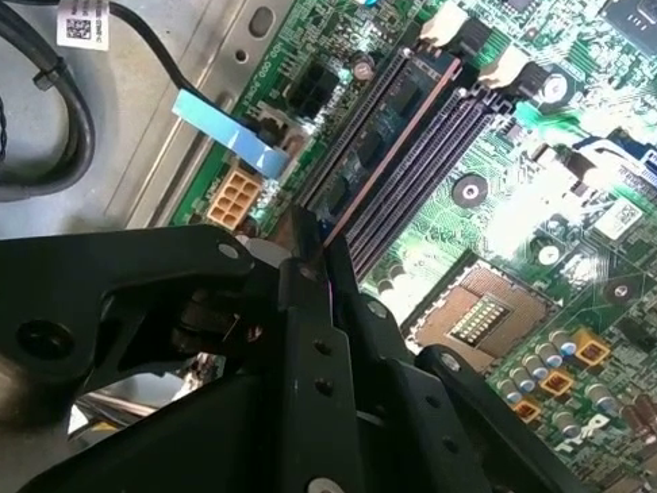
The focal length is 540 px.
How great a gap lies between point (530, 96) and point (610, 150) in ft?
0.11

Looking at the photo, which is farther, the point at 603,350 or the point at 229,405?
the point at 603,350

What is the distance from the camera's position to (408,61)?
0.15 m

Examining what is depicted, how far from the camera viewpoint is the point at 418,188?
0.571 feet

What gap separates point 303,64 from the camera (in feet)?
0.52

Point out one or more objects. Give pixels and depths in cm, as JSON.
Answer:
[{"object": "empty CPU socket", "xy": [479, 319], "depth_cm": 20.7}, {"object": "ram", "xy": [377, 137], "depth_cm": 16.5}]

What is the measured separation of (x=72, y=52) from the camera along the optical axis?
0.16m

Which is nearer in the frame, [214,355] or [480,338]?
[214,355]

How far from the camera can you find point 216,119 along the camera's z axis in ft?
0.48

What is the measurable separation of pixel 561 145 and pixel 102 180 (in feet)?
0.51

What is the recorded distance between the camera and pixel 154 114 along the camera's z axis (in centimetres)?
17.4

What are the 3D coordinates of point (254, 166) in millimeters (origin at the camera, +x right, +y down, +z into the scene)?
(-21, -22, 149)

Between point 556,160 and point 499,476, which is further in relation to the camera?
point 556,160

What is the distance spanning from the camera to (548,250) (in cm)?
19.3

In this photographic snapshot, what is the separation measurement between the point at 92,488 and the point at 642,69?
18.1cm

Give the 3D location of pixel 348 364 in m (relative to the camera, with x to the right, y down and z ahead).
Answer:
(0.003, 0.020, 0.091)

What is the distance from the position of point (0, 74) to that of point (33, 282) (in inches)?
4.92

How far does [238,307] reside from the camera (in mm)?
111
